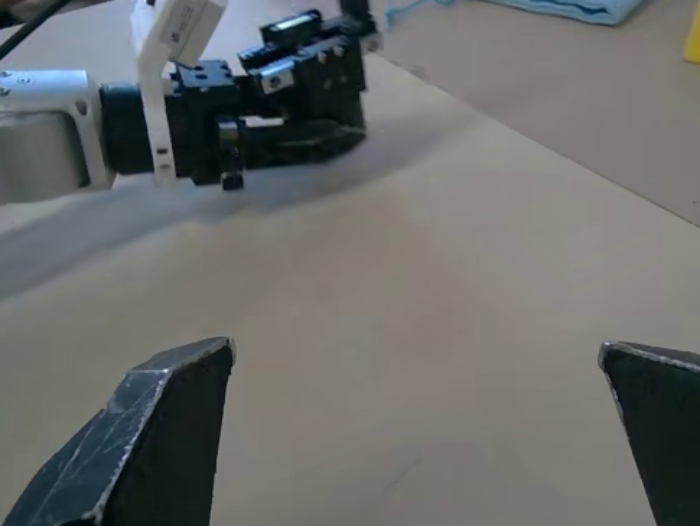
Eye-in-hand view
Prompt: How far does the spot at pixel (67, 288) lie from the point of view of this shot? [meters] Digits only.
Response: 0.293

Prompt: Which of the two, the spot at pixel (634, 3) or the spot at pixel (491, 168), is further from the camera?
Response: spot at pixel (634, 3)

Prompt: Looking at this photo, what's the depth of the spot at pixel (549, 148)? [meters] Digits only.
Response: 0.335

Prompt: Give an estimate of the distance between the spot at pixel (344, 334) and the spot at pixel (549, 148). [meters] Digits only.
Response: 0.178

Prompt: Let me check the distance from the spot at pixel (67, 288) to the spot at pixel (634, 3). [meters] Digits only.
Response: 0.475

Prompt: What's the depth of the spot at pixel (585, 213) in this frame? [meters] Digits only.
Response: 0.288

